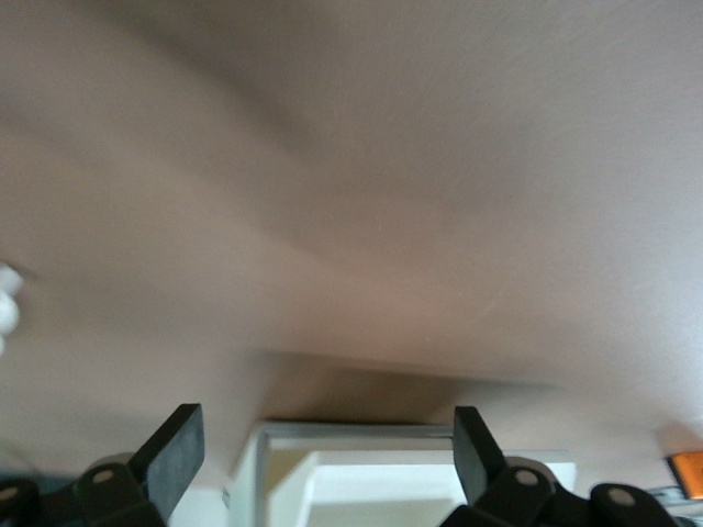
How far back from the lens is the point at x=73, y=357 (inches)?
about 14in
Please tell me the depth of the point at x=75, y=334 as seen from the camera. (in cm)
about 32cm
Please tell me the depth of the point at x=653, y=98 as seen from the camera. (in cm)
about 19cm
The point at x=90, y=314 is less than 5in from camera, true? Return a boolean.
false
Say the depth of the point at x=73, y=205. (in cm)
about 21cm
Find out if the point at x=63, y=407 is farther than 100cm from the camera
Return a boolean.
false
